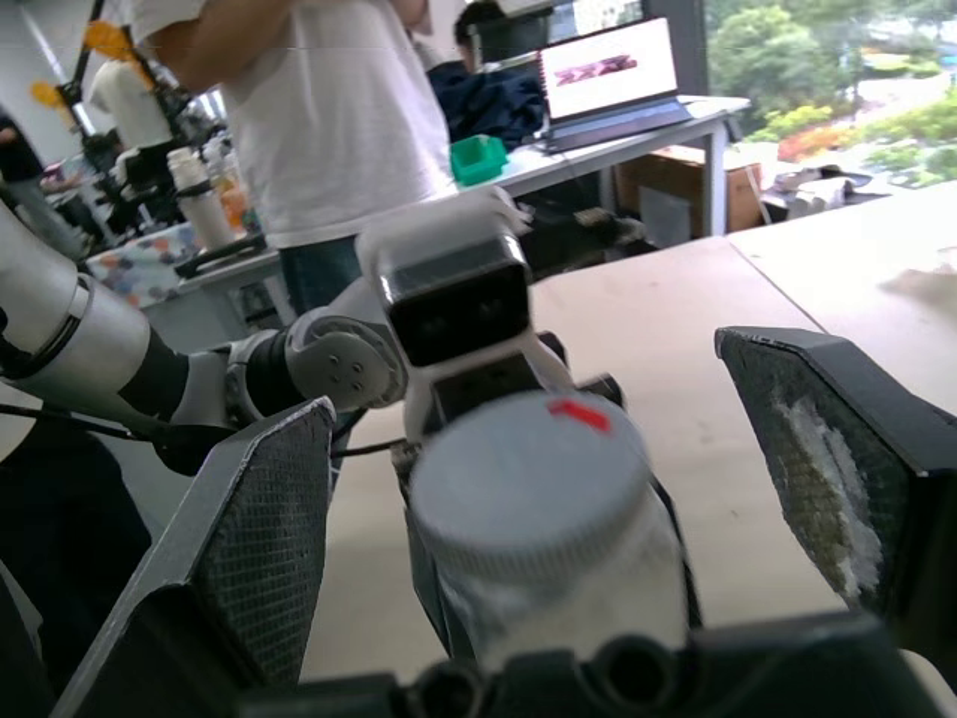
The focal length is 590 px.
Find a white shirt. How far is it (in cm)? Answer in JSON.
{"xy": [337, 123], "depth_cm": 93.2}
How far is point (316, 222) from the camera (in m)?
0.972
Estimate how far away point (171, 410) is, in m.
0.308
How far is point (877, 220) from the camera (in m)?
0.647
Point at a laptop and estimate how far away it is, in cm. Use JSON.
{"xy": [609, 81], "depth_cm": 138.9}
